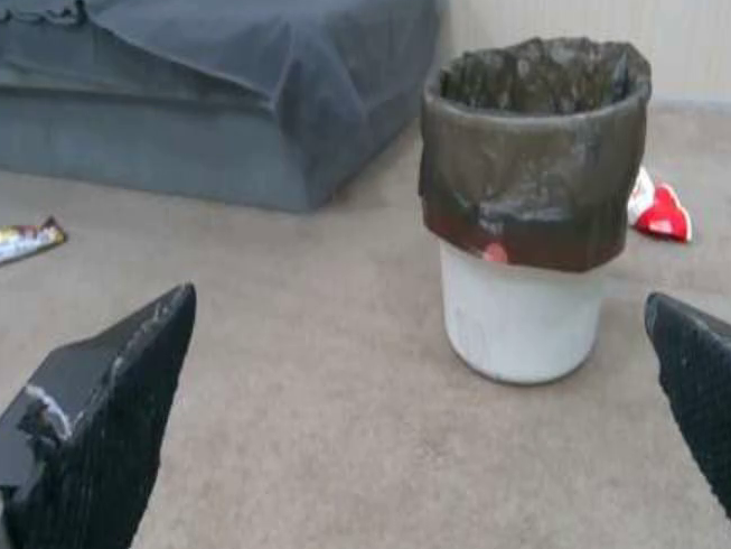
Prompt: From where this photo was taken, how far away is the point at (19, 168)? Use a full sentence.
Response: The range from the camera to the point at (19, 168) is 1.460 m.

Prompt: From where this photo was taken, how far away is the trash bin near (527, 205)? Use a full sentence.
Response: The range from the camera to the trash bin near (527, 205) is 0.564 m.

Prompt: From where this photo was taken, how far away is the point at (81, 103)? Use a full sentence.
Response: The range from the camera to the point at (81, 103) is 1.268 m.

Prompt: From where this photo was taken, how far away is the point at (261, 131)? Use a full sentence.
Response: The range from the camera to the point at (261, 131) is 1.077 m.

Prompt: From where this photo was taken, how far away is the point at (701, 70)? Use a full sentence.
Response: The range from the camera to the point at (701, 70) is 1.423 m.

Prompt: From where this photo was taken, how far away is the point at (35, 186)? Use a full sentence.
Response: The range from the camera to the point at (35, 186) is 1.378 m.

